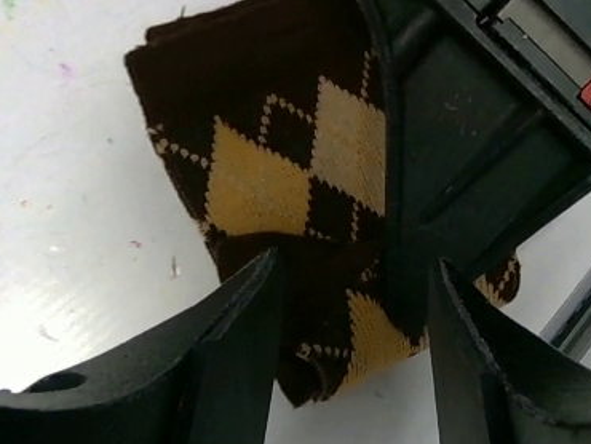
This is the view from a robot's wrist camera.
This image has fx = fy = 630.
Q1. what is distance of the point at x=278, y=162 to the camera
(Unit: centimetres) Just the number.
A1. 20.6

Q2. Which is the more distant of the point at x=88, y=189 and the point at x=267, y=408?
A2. point at x=88, y=189

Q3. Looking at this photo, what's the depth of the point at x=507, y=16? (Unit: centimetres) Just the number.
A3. 14.7

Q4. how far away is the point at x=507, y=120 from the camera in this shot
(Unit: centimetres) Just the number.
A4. 16.4

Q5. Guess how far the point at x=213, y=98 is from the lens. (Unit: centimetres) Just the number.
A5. 20.3

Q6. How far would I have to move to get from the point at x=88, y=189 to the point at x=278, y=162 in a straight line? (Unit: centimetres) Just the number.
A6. 6.3

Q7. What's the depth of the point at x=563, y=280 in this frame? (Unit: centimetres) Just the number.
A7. 23.0

